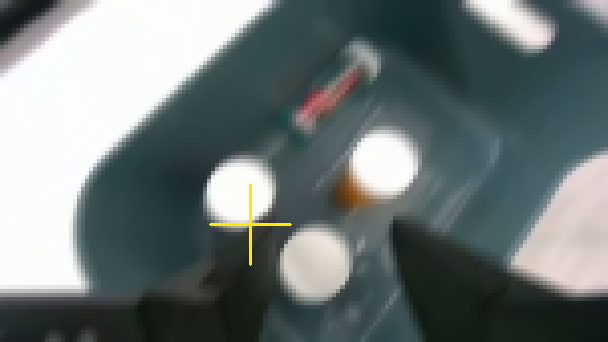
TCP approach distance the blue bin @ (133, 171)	0.8 centimetres
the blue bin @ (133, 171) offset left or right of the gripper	left 7.3 centimetres
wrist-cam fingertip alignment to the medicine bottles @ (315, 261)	left 0.7 centimetres; down 1.3 centimetres
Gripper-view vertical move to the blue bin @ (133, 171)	up
